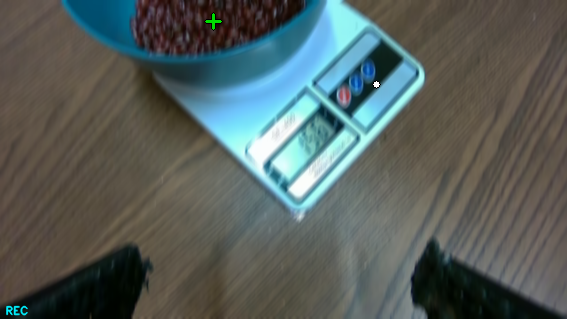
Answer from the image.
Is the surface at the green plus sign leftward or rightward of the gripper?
left
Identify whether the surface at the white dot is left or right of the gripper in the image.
right
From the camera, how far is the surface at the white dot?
0.222 m
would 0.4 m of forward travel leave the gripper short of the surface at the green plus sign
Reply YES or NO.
NO
